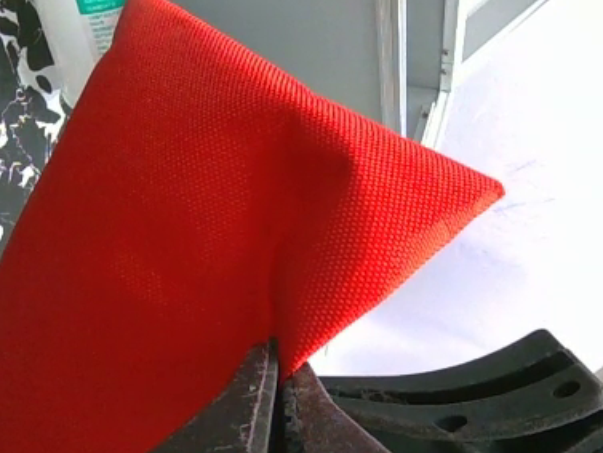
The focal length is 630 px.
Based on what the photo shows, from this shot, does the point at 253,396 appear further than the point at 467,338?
No

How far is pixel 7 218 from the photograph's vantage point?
23.5 cm

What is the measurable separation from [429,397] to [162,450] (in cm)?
13.0

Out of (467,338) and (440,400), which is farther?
(467,338)

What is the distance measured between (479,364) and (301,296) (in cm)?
10.2

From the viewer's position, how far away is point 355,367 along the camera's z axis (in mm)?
829

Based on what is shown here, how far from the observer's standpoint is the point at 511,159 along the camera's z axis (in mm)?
715

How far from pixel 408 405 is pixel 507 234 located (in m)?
0.584

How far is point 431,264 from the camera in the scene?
0.765 metres

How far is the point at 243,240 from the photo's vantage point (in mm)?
151

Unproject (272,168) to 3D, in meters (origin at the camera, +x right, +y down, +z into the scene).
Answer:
(-0.007, -0.013, 0.150)

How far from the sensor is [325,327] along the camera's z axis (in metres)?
0.126

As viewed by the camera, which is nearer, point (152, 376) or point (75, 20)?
point (152, 376)

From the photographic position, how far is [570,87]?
68.4 cm

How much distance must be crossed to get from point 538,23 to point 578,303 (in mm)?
311

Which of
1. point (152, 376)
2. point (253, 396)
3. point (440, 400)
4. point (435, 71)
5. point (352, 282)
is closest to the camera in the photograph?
point (253, 396)

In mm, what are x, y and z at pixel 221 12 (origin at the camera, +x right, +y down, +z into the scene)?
(-36, -95, 286)

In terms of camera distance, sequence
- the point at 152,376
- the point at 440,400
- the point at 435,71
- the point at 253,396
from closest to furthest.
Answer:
1. the point at 253,396
2. the point at 152,376
3. the point at 440,400
4. the point at 435,71

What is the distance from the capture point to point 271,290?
0.465 feet

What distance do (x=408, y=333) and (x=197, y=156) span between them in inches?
26.39

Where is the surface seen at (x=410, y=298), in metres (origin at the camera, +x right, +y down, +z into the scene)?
(0.136, 0.090, 0.782)

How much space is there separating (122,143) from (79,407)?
7.2 centimetres

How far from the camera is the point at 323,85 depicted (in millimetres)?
306
